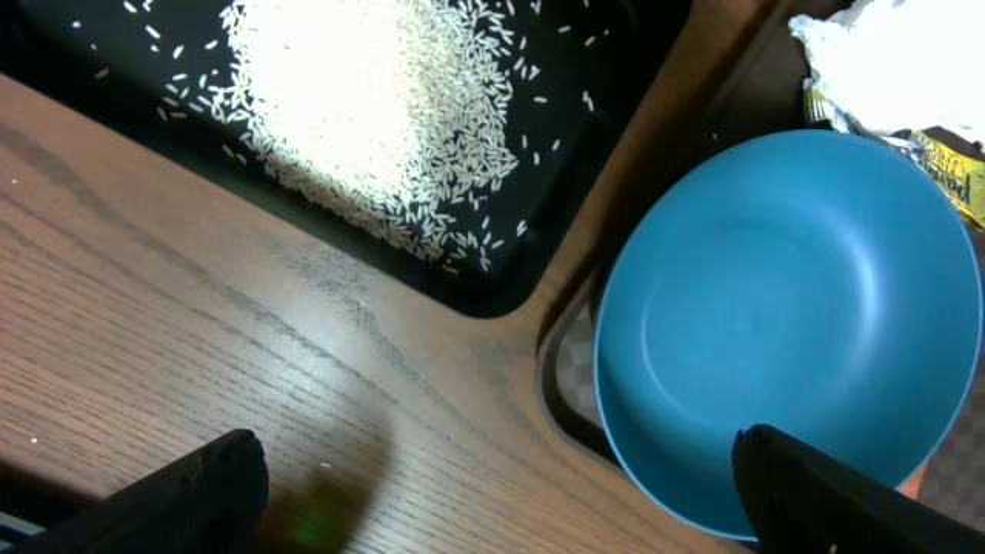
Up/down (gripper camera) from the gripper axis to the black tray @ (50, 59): Up
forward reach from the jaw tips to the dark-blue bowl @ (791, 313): 6.9in
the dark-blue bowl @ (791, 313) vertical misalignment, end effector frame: Down 2.8in
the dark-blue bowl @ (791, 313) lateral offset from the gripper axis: Right 6.7in
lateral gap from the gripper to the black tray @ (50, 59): Left 7.8in
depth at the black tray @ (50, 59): 8.6in
